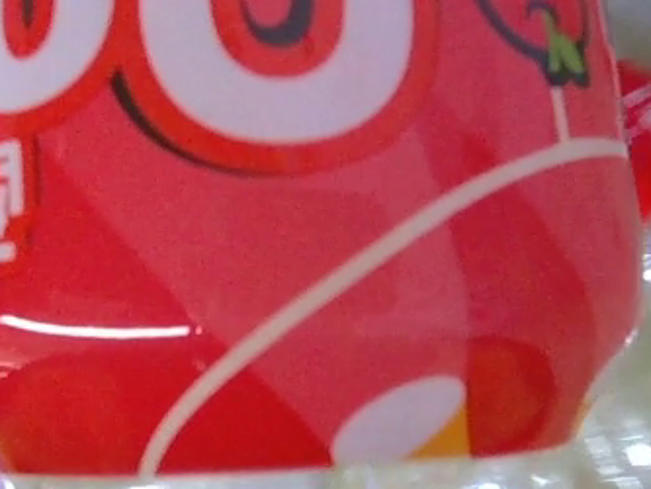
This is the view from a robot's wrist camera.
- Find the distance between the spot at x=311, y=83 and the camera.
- The spot at x=311, y=83 sits about 6.8 cm away.
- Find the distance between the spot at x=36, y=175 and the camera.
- The spot at x=36, y=175 sits about 6.6 cm away.
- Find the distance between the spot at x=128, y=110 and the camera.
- The spot at x=128, y=110 sits about 6.6 cm away.
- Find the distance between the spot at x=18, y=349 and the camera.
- The spot at x=18, y=349 sits about 6.6 cm away.
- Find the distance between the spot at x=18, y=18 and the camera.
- The spot at x=18, y=18 sits about 6.8 cm away.
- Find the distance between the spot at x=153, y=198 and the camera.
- The spot at x=153, y=198 sits about 6.5 cm away.
